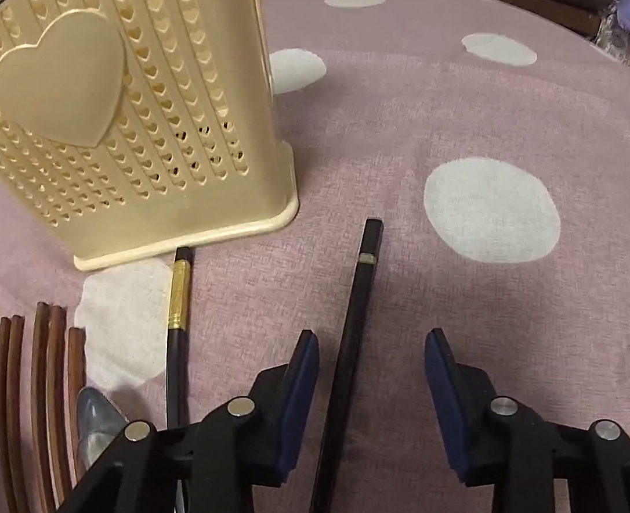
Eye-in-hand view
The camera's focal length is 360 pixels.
Input: Out of the point at (x=214, y=130) and the point at (x=508, y=182), which is closer in?
[1] the point at (x=508, y=182)
[2] the point at (x=214, y=130)
Output: [2] the point at (x=214, y=130)
Input: How much distance separates the camera from the point at (x=417, y=60)?
[1] 157 mm
[2] 70 mm
[3] 105 mm
[4] 234 mm
Output: [4] 234 mm
Input: Distance from camera to the point at (x=252, y=298) minus distance to the point at (x=438, y=433): what is it?
[1] 39 mm
[2] 75 mm
Output: [1] 39 mm
Input: Measure how far the point at (x=393, y=312) and the point at (x=252, y=298) are from each other.
[1] 57 mm
[2] 41 mm
Output: [1] 57 mm
